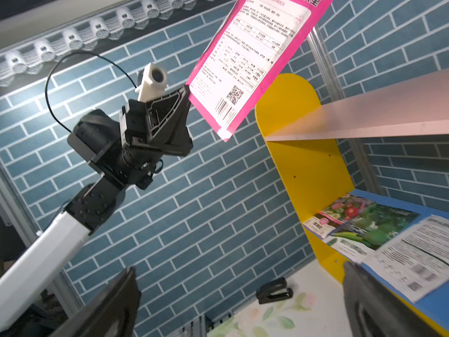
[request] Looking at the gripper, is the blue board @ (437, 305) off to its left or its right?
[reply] Right.
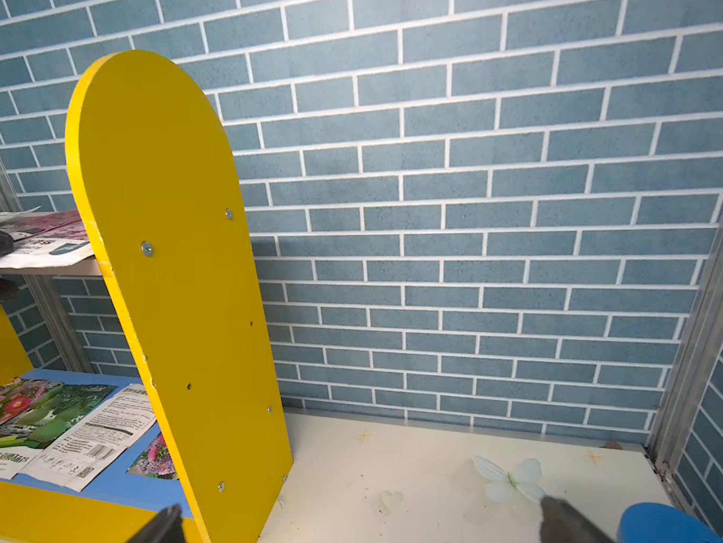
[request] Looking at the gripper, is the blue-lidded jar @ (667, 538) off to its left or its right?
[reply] Right.
